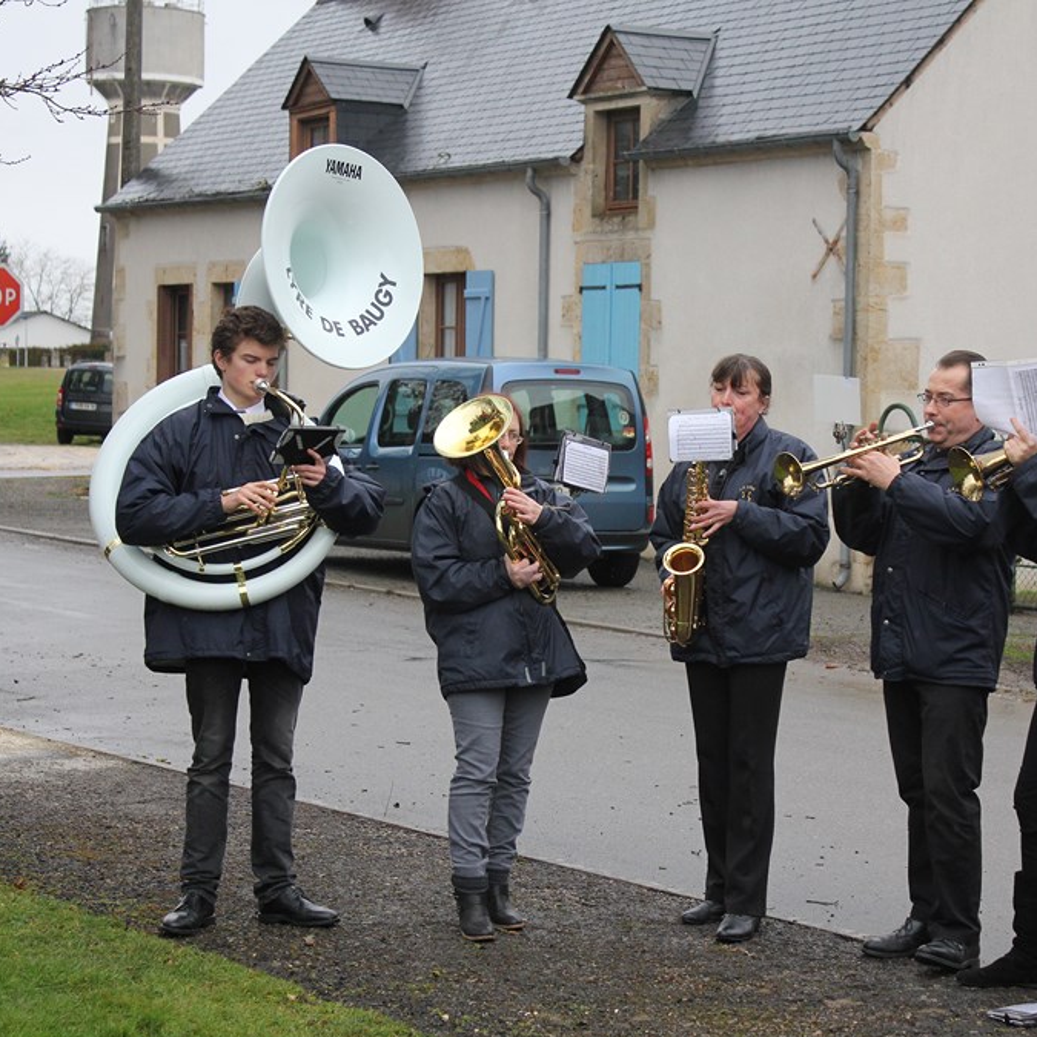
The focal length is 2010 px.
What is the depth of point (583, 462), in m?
6.551
